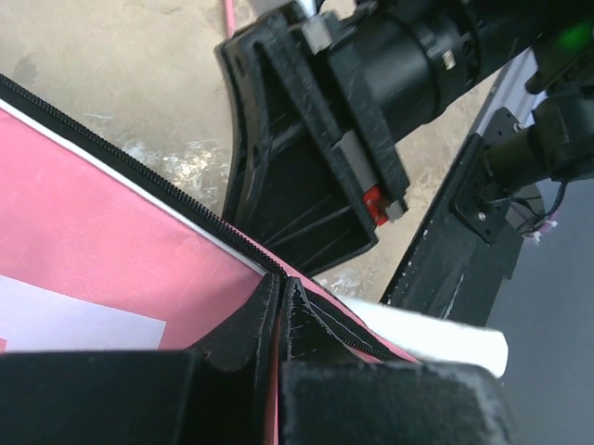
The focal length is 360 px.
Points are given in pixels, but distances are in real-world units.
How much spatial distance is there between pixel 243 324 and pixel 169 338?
0.237ft

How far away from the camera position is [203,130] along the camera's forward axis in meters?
0.30

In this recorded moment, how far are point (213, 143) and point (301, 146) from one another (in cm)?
17.6

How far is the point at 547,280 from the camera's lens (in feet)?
1.43

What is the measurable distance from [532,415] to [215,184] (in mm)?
395

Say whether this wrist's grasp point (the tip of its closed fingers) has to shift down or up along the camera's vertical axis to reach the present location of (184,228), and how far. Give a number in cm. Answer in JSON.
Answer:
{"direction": "up", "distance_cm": 2.3}

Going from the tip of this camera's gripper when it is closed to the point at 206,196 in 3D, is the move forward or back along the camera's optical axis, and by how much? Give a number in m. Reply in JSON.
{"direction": "forward", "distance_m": 0.139}

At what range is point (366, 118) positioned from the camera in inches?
5.29

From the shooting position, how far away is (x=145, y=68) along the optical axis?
0.956 feet

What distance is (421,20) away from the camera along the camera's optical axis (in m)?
0.15

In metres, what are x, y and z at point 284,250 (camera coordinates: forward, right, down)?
(0.166, -0.008, 0.012)

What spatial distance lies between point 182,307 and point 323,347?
8.9 cm

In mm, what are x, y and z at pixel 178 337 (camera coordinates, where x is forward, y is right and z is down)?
(151, -52, 47)

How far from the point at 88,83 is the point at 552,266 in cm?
53.1

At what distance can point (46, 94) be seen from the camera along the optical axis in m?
0.26

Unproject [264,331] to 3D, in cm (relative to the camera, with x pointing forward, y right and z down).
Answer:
(9.0, -0.9, 2.6)

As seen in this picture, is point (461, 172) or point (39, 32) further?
point (461, 172)

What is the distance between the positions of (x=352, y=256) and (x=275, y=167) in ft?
0.18

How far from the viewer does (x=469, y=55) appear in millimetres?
152

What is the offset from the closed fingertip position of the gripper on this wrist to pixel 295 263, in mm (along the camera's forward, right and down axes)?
(22, 5, -7)

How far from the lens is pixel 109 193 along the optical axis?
0.458ft

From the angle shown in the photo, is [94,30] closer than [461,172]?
Yes

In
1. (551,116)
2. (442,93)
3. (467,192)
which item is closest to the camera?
(442,93)

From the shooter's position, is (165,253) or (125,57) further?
(125,57)

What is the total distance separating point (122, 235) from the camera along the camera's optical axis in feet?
0.47

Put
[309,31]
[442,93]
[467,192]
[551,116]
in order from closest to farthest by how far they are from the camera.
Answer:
[309,31], [442,93], [551,116], [467,192]

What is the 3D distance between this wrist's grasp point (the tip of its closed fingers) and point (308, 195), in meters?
0.04
